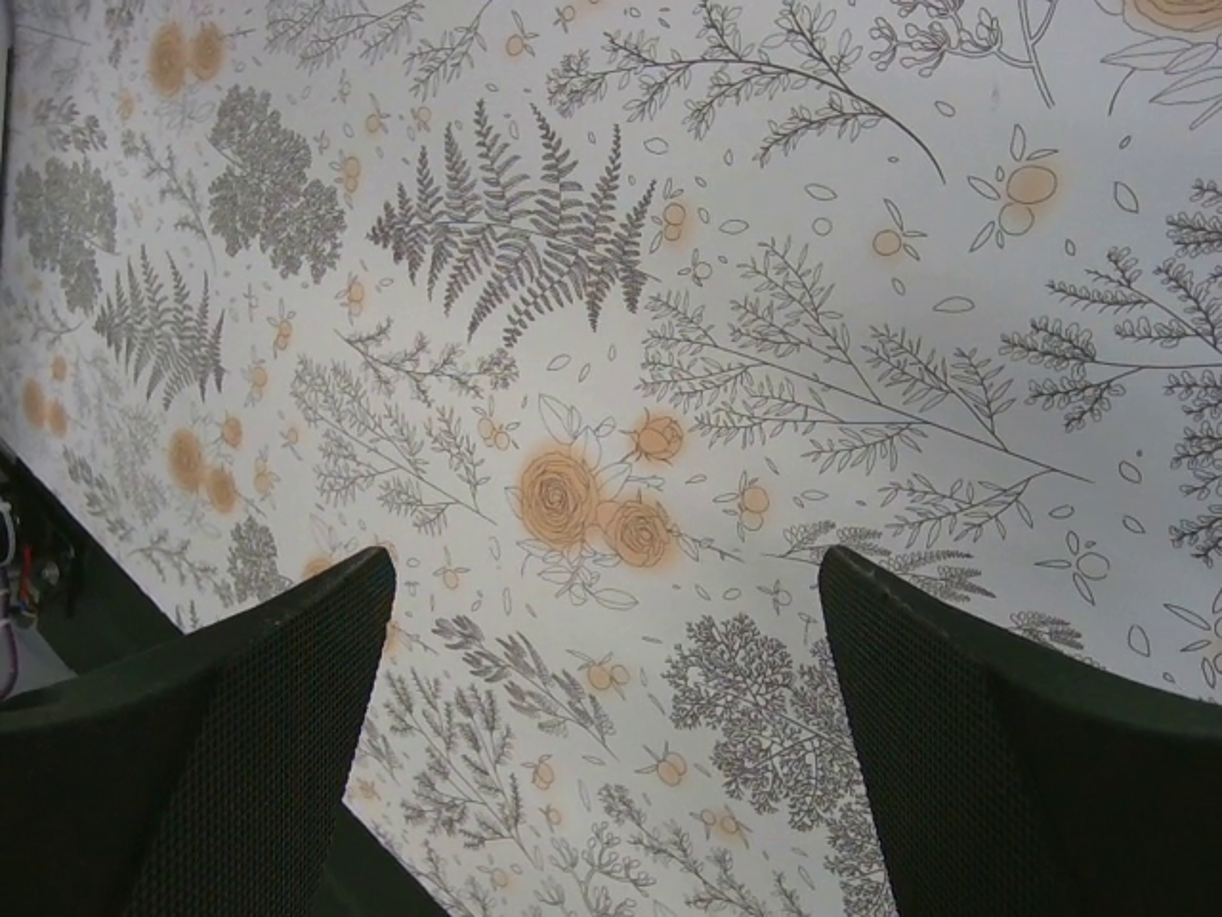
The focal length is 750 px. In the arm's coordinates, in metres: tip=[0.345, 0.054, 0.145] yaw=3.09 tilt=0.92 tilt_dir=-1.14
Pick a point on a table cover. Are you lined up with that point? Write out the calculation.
Table cover: pixel (573, 287)
Going straight down, the gripper lands at: (807, 492)
Offset right in the image ≈ -0.098 m
Offset up in the image ≈ 0.077 m
Image right, in the arm's axes = (cos(yaw), sin(yaw)) = (cos(3.09), sin(3.09)) = (-0.999, 0.052)
Image up, in the arm's axes = (-sin(yaw), cos(yaw)) = (-0.052, -0.999)
Move = offset right · image right + offset up · image up = -0.098 · (-0.999, 0.052) + 0.077 · (-0.052, -0.999) = (0.094, -0.082) m
Goal = tip + move = (0.345, 0.054) + (0.094, -0.082) = (0.439, -0.028) m
Length of the move = √(0.094² + (-0.082)²) = 0.125 m
Lined up (within 0.02 m)? 0.125 ≥ 0.02, so no
